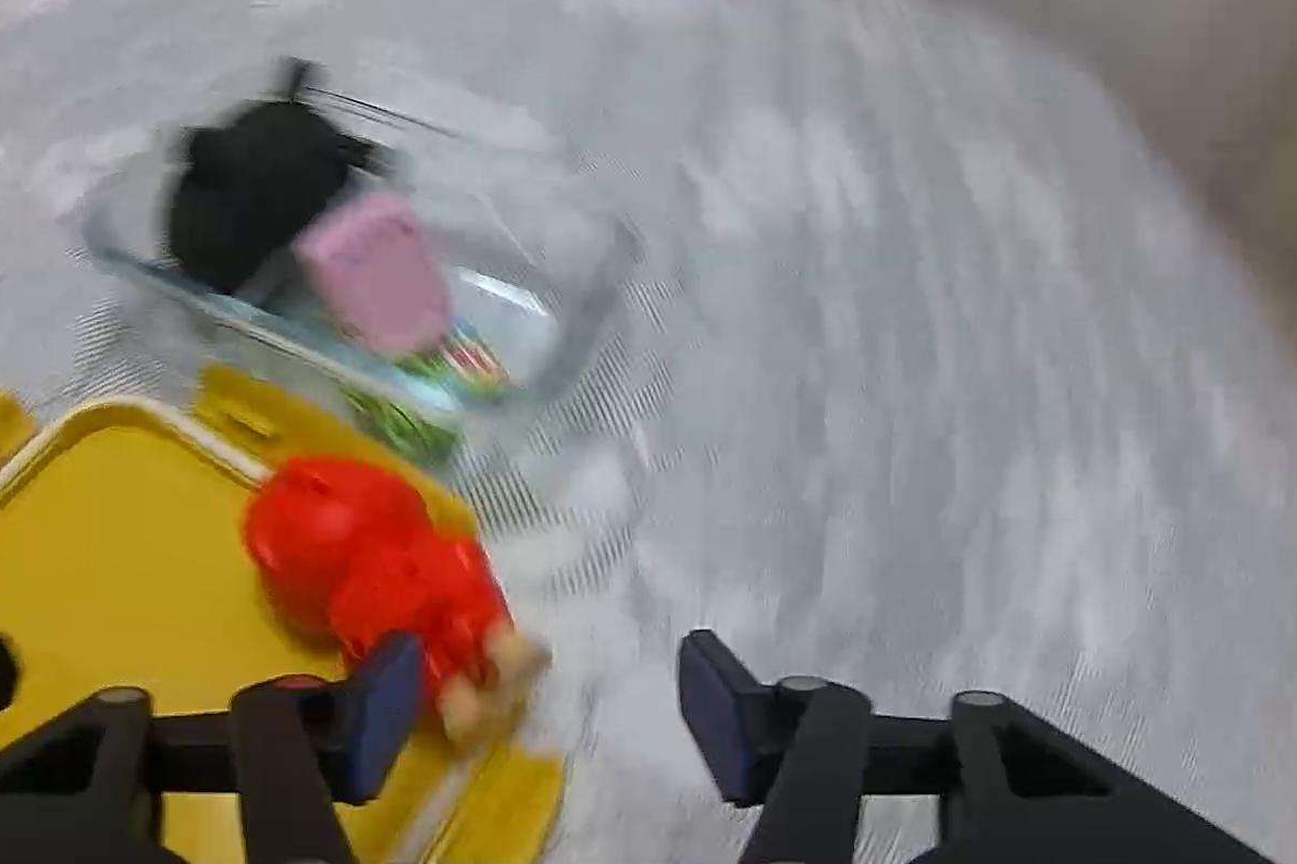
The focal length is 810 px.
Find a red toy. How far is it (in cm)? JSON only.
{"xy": [342, 541], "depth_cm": 20.0}
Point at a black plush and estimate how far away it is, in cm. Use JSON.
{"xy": [263, 173], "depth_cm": 27.0}
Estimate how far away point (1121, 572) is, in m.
0.322
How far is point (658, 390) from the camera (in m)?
0.328
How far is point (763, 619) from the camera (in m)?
0.268
